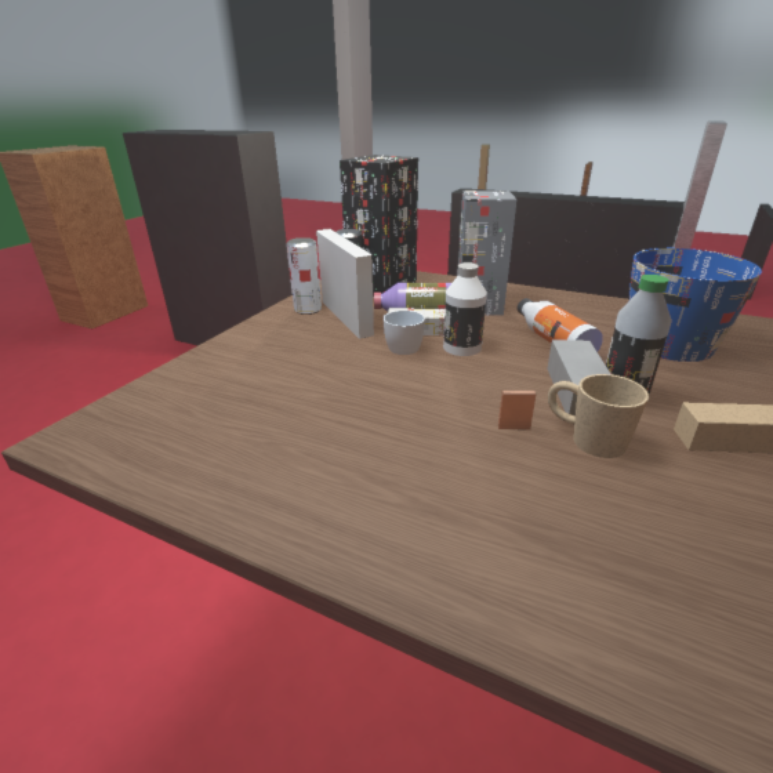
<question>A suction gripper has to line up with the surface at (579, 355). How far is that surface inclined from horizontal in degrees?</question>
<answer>0</answer>
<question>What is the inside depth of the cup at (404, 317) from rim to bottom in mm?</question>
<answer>49</answer>
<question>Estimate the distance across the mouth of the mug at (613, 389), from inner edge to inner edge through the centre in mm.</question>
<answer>66</answer>
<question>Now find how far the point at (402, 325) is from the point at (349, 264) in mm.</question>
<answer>131</answer>
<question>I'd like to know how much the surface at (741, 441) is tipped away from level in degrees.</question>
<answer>90</answer>
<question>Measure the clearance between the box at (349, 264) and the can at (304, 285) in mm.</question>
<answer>13</answer>
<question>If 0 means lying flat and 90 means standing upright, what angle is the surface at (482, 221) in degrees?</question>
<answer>90</answer>
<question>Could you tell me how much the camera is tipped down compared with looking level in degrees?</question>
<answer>30</answer>
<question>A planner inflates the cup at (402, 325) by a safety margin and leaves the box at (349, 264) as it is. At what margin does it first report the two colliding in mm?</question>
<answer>37</answer>
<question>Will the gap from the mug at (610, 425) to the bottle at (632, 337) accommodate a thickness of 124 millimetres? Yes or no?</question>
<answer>No.</answer>
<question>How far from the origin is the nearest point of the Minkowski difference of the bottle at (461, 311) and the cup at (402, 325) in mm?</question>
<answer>32</answer>
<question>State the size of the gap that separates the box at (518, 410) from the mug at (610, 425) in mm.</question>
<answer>20</answer>
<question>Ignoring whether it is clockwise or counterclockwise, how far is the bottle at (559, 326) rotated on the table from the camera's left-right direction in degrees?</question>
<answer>71</answer>
